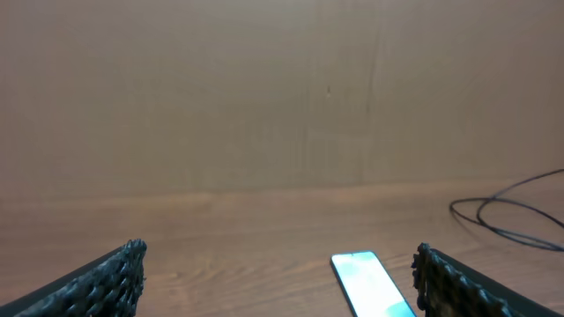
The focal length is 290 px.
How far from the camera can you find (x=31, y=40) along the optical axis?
51.1cm

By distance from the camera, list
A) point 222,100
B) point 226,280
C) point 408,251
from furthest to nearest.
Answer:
point 222,100 > point 408,251 > point 226,280

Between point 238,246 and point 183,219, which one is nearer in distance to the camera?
point 238,246

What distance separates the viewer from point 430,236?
0.520m

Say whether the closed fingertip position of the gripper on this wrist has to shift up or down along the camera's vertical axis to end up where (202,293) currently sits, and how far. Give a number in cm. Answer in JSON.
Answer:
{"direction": "down", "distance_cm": 15.3}

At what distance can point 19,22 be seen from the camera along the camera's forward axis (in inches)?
19.68

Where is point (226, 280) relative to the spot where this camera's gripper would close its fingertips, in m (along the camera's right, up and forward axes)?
(-0.080, -0.144, 0.322)

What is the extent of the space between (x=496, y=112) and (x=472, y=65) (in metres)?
0.146

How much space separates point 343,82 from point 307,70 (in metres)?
0.083

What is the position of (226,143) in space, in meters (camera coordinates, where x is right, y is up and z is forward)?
(-0.124, 0.035, 0.631)

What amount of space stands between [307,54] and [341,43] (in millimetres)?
74

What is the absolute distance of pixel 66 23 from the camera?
1.674ft

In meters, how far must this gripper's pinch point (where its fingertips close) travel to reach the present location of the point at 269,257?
0.390

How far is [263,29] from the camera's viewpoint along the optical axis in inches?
22.21

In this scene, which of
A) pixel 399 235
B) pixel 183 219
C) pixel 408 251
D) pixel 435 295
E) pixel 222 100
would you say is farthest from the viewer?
pixel 222 100

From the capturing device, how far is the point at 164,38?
543 mm

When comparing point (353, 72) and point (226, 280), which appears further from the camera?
point (353, 72)

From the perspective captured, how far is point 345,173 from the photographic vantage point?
70.2 cm

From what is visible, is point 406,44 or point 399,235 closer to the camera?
point 399,235

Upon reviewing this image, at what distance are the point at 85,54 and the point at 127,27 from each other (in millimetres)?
95

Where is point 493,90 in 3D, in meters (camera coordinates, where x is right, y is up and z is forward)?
(0.510, 0.166, 0.685)

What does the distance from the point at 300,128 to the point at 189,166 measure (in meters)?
0.262

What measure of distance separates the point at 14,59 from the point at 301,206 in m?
0.607

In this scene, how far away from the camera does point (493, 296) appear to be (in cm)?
6.4

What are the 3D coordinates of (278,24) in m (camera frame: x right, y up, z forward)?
(-0.007, 0.267, 0.566)

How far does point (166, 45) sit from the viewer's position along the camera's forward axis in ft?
1.799

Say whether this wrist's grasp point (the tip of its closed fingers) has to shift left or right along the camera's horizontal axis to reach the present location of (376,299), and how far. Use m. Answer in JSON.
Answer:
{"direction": "right", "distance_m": 0.126}
